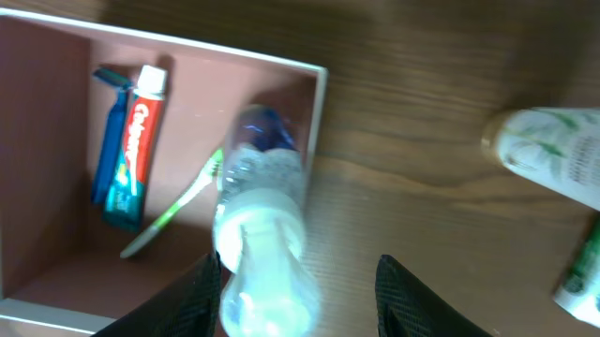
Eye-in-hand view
Question: Should someone behind the camera, looking the same way, grab the box at (71, 286) with their right or left hand if they want to reach across their body?
a) left
b) right
Answer: b

Question: If the camera turned away from the bottle at (540, 140) by mistake, from which edge of the view would the bottle at (540, 140) leave, left or right?
a) left
b) right
Answer: b

Question: Taking error as where the robot ended minus where it should be, in image x increasing rightward: if it should be at the bottle at (540, 140) but ended at the toothpaste tube at (124, 205), is the error negative or positive?
a) negative
b) positive
Answer: a

Question: If detections are sorted by top-left-origin y in descending order, which comes first, the toothpaste tube at (124, 205) or the bottle at (540, 140)?
a) the toothpaste tube
b) the bottle
Answer: a

Question: Suppose the photo is turned upside down. Does the toothpaste tube at (124, 205) end up nearer the bottom than the bottle at (540, 140)?
a) no
b) yes
Answer: a

